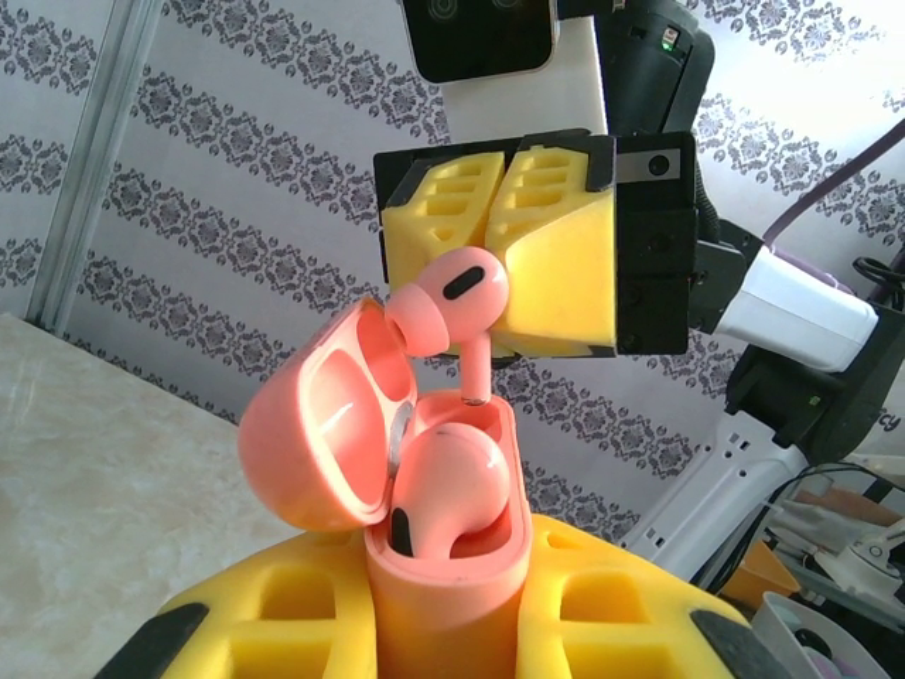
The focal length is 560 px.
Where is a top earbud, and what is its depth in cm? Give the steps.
Pixel: (450, 307)
Edge pixels: (386, 309), (488, 328)
Size in the image = sqrt((488 - 386)**2 + (328 - 309)**2) = 104 px
Actual size ~ 1.8 cm
Depth = focal length * actual size / size in the image = 560 * 1.8 / 104 = 9.7 cm
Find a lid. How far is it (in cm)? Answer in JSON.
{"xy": [321, 430], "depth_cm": 6.7}
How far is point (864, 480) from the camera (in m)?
0.705
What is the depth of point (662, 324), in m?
0.168
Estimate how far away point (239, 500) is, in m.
0.610
